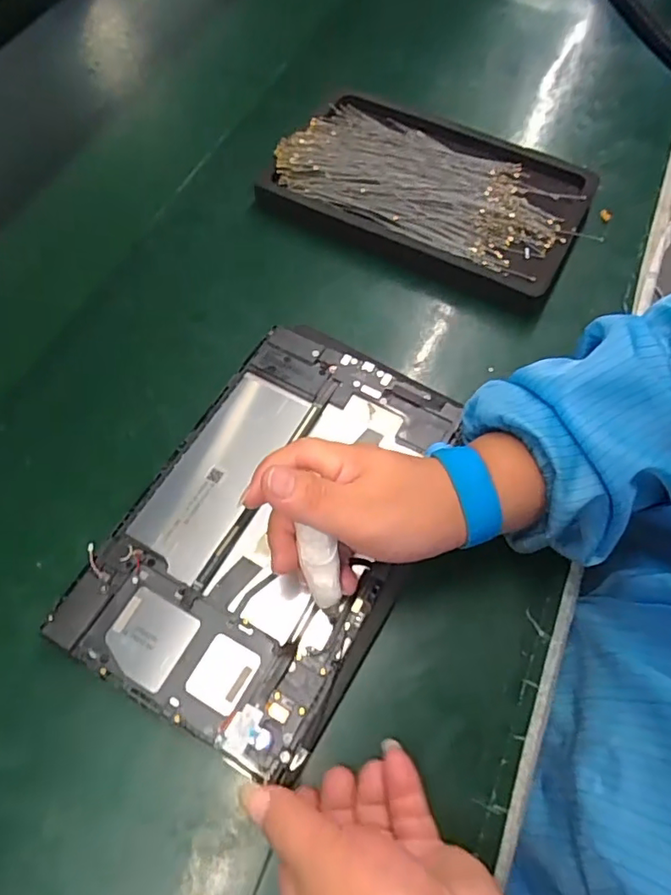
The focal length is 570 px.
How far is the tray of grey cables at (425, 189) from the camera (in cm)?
47.5
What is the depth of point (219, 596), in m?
0.332
